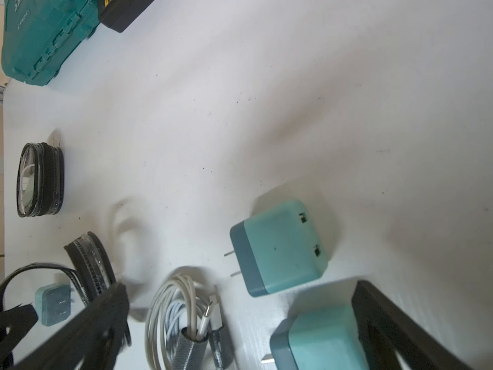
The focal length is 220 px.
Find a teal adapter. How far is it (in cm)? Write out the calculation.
Location: (281, 254)
Opposite edges: (238, 262), (316, 234)
Apparent size = √((316 - 238)² + (262 - 234)²) = 83 px
Physical size ≈ 4.9 cm
Depth = focal length · physical size / apparent size = 220 · 4.9 / 83 = 13.0 cm
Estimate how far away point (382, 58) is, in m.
0.127
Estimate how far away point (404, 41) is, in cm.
12.2
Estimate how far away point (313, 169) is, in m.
0.144
